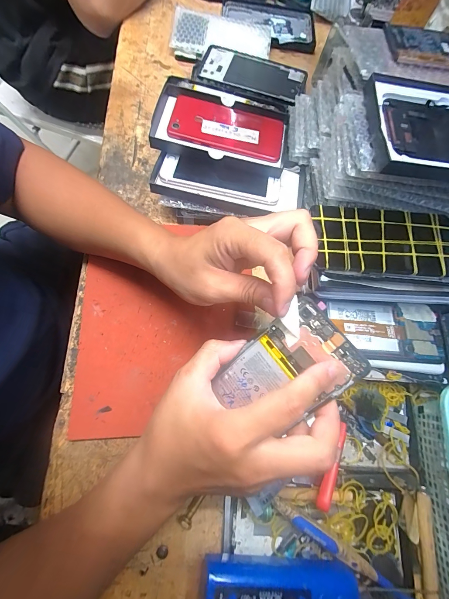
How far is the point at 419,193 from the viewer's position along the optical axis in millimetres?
297

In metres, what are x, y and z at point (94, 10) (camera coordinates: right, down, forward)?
(-0.203, -0.451, 0.439)

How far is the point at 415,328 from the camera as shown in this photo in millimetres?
317

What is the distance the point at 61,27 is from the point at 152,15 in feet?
0.704

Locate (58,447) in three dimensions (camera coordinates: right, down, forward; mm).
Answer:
(-169, 151, 266)

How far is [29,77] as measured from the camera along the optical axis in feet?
1.961

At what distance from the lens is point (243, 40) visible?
47.0 centimetres

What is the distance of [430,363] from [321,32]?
631 mm

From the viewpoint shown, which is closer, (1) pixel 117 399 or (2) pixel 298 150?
(1) pixel 117 399

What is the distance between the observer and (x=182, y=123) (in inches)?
14.42

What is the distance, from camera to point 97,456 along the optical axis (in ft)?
0.881

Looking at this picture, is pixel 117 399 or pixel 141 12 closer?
pixel 117 399

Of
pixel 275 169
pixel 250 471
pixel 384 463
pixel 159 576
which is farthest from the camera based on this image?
pixel 275 169

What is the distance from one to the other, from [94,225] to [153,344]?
0.140m

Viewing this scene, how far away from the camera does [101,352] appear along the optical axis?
298 millimetres

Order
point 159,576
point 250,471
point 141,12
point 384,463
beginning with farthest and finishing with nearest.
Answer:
point 141,12
point 384,463
point 159,576
point 250,471

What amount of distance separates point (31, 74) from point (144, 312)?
651 millimetres

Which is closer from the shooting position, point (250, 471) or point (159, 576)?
point (250, 471)

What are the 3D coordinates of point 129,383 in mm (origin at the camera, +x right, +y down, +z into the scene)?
(-104, 93, 291)

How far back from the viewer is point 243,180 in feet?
1.236

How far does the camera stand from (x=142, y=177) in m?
0.385

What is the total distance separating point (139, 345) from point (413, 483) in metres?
0.331
